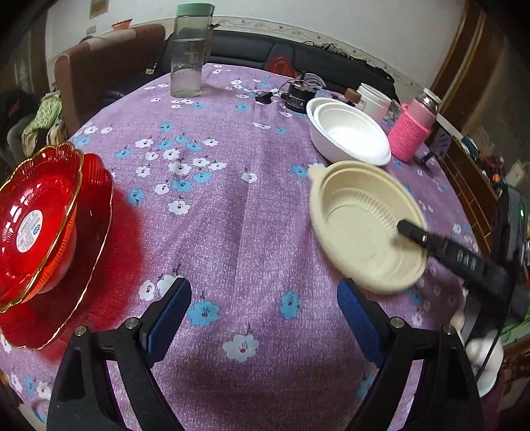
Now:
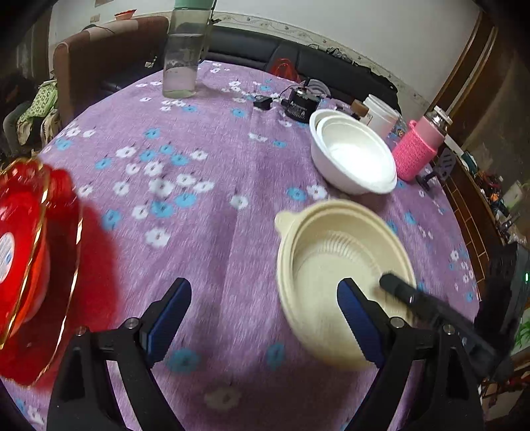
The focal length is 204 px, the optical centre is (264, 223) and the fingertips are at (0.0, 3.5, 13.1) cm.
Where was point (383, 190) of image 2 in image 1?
[380, 163]
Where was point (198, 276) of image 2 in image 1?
[216, 235]
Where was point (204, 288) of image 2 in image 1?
[222, 244]
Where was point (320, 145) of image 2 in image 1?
[318, 128]
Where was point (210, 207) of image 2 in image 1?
[224, 182]
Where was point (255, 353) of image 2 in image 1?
[270, 300]
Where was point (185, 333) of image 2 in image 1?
[205, 286]
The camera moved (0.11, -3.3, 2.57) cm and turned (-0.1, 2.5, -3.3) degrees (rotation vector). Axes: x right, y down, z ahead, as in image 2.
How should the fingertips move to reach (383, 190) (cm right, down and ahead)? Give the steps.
Match in image 1: (380, 163)
Lens distortion: too large to triangulate
Depth ≈ 22.2 cm
Right of the camera ≈ 14.9 cm
Down from the camera ≈ -4.1 cm
Offset = (right, down, depth) − fingertips = (14.9, -4.1, 22.2) − (0.0, 3.5, 13.1) = (14.9, -7.6, 9.1) cm
Is that point where the fingertips would close? no
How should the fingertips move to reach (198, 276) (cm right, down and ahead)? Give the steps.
Match in image 1: (216, 235)
Lens distortion: small
Without the rotation = (216, 235) rotated by (0.1, -2.5, 3.3) degrees = (206, 232)
Parallax in y = 232 − 276 = -44 px
Pixels from centre = 232 − 223 = 9 px
Depth = (focal length × move down − pixels from centre × move ahead) / parallax = (204 × (-3.3) − 9 × 2.57) / (-44) = (-673.2 − 23.13) / (-44) = -696.33 / (-44) = 15.8 cm
Right of the camera ≈ -5.5 cm
Down from the camera ≈ 4.4 cm
Offset = (right, down, depth) − fingertips = (-5.5, 4.4, 15.8) − (0.0, 3.5, 13.1) = (-5.5, 0.9, 2.7) cm
Is that point where the fingertips would close? no
